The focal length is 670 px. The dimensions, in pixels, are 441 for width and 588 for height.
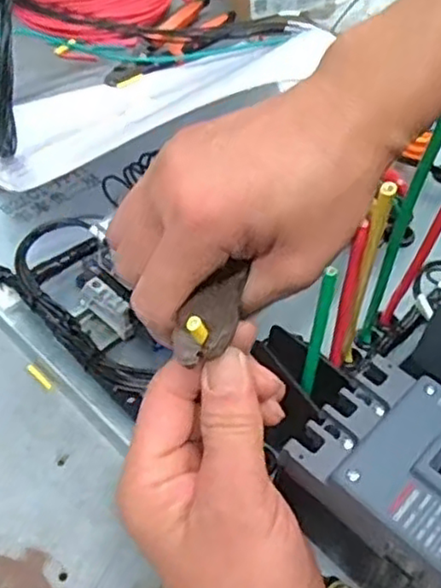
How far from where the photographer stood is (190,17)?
2.190 ft

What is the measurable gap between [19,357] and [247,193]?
7.99 inches

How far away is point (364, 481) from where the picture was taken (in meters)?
0.28

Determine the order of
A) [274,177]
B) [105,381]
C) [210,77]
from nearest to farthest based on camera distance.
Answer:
[274,177] → [105,381] → [210,77]

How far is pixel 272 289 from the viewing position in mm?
289

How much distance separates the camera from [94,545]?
0.33 m

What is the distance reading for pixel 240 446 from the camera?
0.27m

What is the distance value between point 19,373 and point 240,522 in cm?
19.1

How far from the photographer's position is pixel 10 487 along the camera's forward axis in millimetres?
349

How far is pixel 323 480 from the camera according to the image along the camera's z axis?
0.29 m

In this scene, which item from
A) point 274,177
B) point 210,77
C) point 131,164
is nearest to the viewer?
point 274,177

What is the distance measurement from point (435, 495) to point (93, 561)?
6.51 inches

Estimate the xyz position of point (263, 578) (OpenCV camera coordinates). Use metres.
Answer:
(0.016, 0.105, 0.252)

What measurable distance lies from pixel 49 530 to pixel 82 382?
78mm

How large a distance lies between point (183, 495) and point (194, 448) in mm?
23

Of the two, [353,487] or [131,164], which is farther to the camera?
[131,164]

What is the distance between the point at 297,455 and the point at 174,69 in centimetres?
42.8

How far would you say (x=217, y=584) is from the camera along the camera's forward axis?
253 millimetres

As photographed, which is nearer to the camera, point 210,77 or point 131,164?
point 131,164

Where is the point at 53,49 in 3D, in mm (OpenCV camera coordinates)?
(-158, -231, 617)

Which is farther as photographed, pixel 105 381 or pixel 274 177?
pixel 105 381

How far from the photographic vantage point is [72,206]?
18.63 inches

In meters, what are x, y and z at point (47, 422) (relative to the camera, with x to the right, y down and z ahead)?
(-0.097, 0.071, 0.374)
